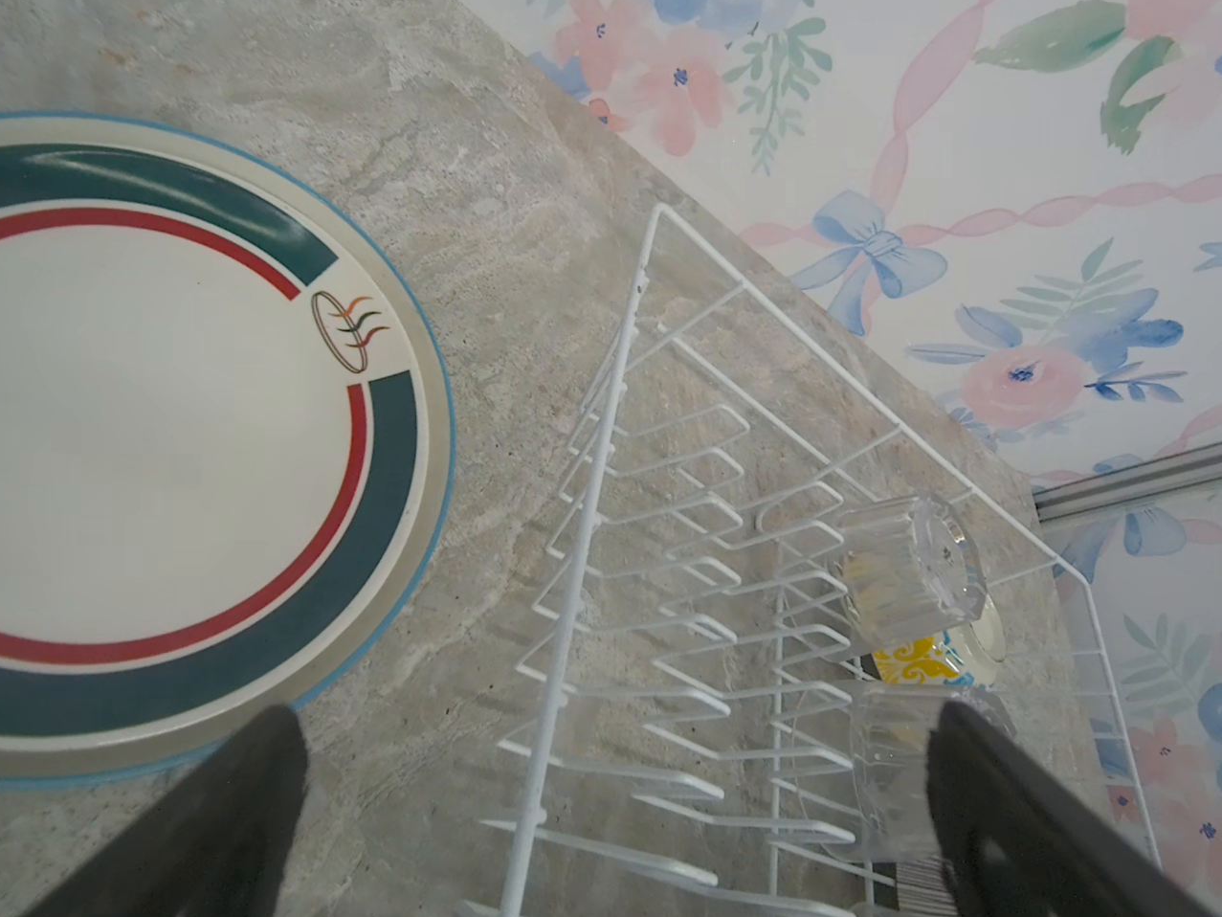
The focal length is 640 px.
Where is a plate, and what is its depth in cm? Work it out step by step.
Location: (87, 404)
Edge pixels: (83, 116), (83, 775)
Span in pixels = 775 - 116 = 659 px
Real span ≈ 19.7 cm
Depth = focal length × real span / span in pixels = 640 × 19.7 / 659 = 19.1 cm
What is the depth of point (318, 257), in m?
0.264
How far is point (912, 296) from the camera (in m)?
0.631
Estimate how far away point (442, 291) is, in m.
0.343
